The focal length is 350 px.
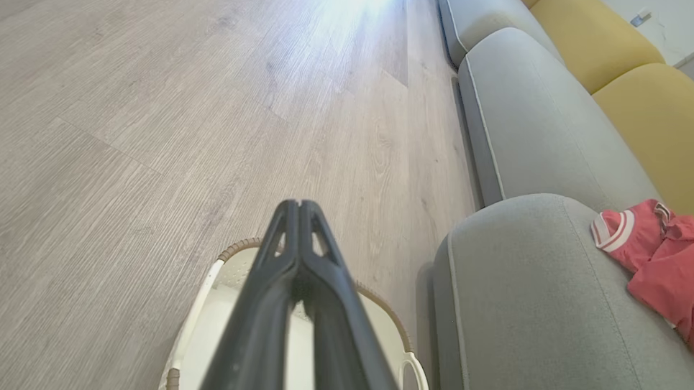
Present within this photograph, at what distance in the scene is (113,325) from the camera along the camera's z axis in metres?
0.419

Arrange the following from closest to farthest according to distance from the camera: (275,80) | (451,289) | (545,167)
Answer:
1. (451,289)
2. (275,80)
3. (545,167)

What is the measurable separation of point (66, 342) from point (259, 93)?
61.8cm

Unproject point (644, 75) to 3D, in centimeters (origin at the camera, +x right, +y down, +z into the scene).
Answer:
(130.2, -52.5, 159.5)

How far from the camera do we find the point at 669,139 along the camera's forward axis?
54.03 inches

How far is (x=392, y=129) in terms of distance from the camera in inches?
44.31

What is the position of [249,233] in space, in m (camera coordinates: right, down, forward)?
(-0.173, 0.066, 0.606)

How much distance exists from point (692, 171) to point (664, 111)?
314 mm

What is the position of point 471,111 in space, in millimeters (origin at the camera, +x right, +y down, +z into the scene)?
(495, -339, 1448)

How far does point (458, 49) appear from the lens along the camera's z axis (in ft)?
5.985

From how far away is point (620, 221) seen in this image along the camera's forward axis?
0.583m

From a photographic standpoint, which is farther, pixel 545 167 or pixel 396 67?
pixel 396 67

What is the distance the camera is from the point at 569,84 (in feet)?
4.490

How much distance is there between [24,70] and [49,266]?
343 millimetres

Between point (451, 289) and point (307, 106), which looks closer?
point (451, 289)

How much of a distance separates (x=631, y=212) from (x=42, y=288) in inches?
33.56

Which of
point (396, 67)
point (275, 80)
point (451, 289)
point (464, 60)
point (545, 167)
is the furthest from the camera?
point (464, 60)

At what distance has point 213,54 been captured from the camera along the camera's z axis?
786 mm

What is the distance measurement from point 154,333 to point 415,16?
2.100 metres

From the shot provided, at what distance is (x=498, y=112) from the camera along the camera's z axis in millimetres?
1287

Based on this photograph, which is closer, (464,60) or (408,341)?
(408,341)

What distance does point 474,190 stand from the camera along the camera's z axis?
48.56 inches

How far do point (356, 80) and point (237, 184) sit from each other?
66.7cm
